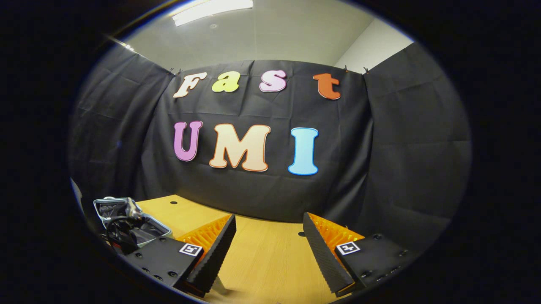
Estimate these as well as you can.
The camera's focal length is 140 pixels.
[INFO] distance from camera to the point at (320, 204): 0.728m
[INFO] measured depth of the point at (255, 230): 0.613m
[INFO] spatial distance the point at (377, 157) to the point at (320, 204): 0.498m
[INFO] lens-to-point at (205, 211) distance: 0.721m
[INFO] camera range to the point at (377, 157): 0.654m
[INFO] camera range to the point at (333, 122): 0.755m
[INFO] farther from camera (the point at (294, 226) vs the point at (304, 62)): The point at (304, 62)
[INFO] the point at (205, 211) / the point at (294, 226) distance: 0.563m
